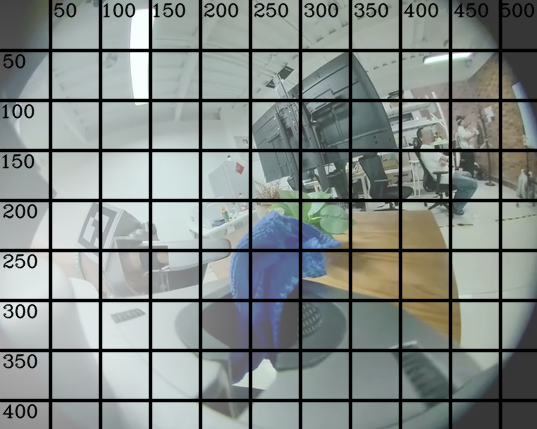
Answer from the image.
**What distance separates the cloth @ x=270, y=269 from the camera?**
0.08 m.

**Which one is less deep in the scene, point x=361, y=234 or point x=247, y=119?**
Point x=361, y=234.

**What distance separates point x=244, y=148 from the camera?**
2.33 m.

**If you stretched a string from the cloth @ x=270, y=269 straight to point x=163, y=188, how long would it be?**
2.26 m.

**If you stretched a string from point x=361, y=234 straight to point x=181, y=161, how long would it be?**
2.39 m.

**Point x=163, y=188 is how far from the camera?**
1.62 m.

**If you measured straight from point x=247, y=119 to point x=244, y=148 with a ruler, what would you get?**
0.77 m.

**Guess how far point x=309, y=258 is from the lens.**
0.08 m.

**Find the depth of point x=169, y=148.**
1.64 m.

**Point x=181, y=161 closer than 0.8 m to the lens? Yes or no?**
No.

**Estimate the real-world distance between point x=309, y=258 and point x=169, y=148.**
2.51 m.

